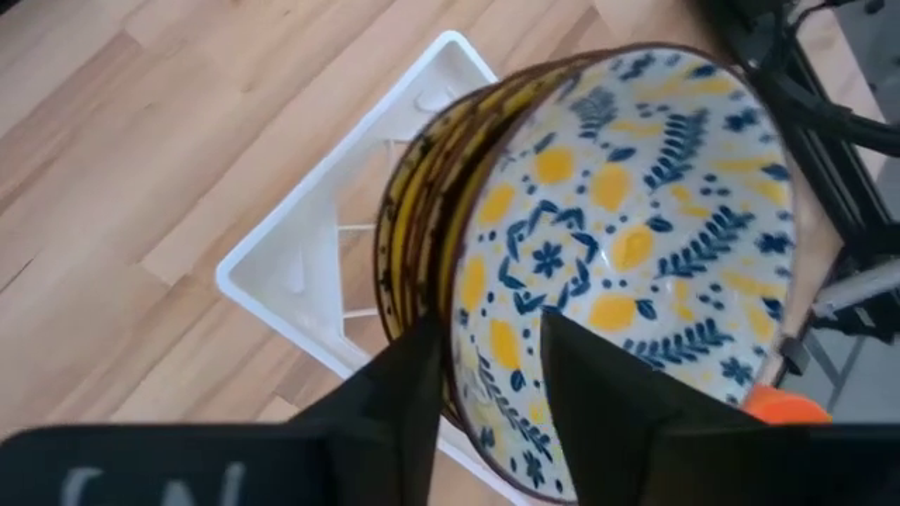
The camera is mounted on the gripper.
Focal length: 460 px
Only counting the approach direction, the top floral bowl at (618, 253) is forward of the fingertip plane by 4.9cm.
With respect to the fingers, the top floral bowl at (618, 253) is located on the right.
